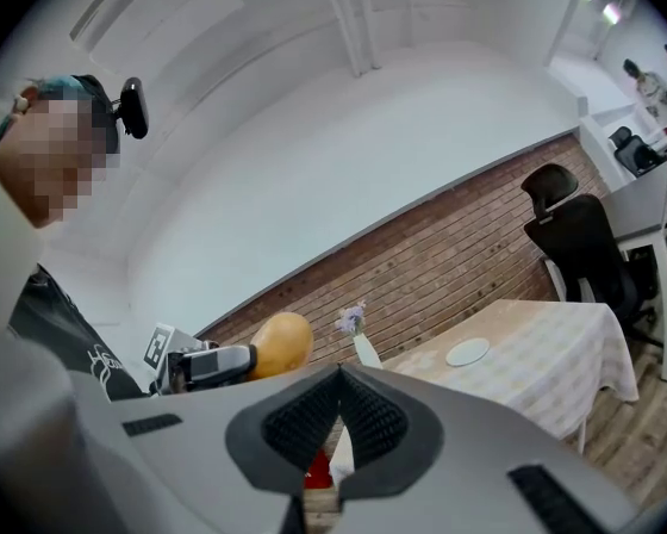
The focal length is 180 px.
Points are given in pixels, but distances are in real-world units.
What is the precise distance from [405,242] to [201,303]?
1603 mm

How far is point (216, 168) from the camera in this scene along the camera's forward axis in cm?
145.4

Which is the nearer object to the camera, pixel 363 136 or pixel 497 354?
pixel 497 354

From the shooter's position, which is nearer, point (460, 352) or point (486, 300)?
point (460, 352)

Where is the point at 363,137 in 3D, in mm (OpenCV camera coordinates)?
(201, -886, 1081)

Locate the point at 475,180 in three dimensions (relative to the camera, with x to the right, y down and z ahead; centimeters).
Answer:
(95.7, -60.0, 96.6)

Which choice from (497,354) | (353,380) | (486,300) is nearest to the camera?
(353,380)

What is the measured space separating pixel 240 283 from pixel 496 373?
4.554 ft

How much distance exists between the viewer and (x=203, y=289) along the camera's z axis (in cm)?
129.3

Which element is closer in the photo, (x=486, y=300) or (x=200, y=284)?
(x=486, y=300)

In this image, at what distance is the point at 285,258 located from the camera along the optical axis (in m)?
1.10

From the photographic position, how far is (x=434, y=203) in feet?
3.38

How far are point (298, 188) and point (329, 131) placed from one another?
1.693ft

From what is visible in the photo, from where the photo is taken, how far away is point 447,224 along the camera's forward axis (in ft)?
3.25

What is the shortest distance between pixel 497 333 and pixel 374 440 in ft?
2.31

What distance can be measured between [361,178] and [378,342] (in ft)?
3.29

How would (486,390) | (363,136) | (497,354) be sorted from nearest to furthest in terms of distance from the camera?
(486,390) → (497,354) → (363,136)

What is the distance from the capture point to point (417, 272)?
3.290 ft

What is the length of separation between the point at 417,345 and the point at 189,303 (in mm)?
1803

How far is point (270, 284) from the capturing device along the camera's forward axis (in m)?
1.11

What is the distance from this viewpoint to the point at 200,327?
4.140ft

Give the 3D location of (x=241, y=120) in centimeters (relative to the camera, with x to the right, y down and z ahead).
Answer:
(-94.8, -150.2, 146.1)

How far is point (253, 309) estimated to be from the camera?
127.5cm
